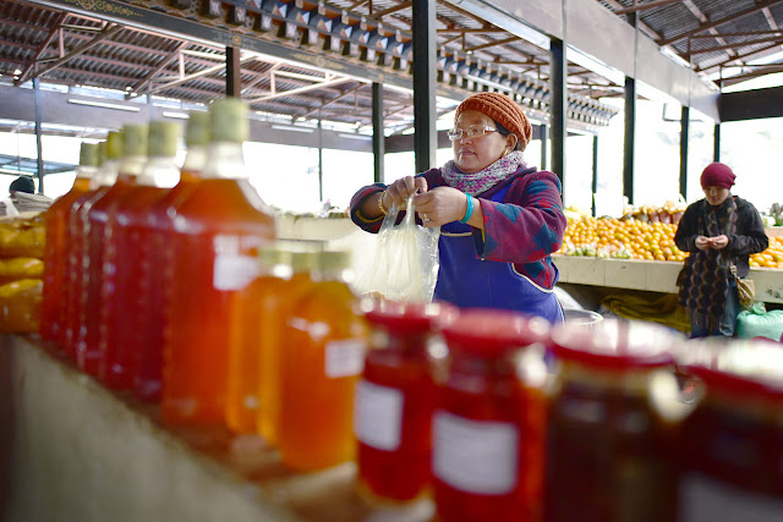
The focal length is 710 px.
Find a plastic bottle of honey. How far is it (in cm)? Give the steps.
Location: (211, 272)
Edges: (186, 423), (237, 100)
Span in pixels = √((237 - 186)² + (423 - 100)²) = 327 px
Actual span ≈ 28.3 cm
Depth = focal length × actual span / span in pixels = 710 × 28.3 / 327 = 61.4 cm
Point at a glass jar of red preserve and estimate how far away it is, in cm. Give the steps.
Location: (398, 400)
Edges: (388, 500), (405, 305)
Span in pixels = √((405 - 388)² + (500 - 305)²) = 196 px
Actual span ≈ 13.1 cm
Depth = focal length × actual span / span in pixels = 710 × 13.1 / 196 = 47.5 cm
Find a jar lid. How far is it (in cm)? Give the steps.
Location: (616, 344)
Edges: (551, 342), (683, 341)
Span in pixels = √((683 - 551)² + (342 - 341)²) = 132 px
Actual span ≈ 7.5 cm
Depth = focal length × actual span / span in pixels = 710 × 7.5 / 132 = 40.3 cm
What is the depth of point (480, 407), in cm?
42.1
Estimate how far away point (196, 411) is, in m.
0.627
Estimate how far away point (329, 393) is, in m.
0.531
